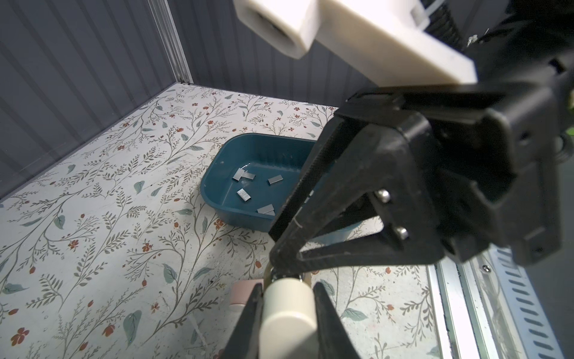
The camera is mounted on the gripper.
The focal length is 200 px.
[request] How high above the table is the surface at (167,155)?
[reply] Measured up from the table, the surface at (167,155) is at 0.0 centimeters.
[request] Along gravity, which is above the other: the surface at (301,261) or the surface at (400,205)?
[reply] The one that's higher is the surface at (400,205).
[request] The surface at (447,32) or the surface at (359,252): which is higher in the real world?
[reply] Of the surface at (447,32) and the surface at (359,252), the surface at (447,32) is higher.
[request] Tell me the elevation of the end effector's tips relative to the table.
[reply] The tool tip's height over the table is 18.4 centimeters.
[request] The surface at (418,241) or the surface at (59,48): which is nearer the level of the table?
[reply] The one that's lower is the surface at (59,48).
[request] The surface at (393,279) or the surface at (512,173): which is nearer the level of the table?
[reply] The one that's lower is the surface at (393,279).
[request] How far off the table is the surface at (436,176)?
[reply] The surface at (436,176) is 23.2 centimeters above the table.
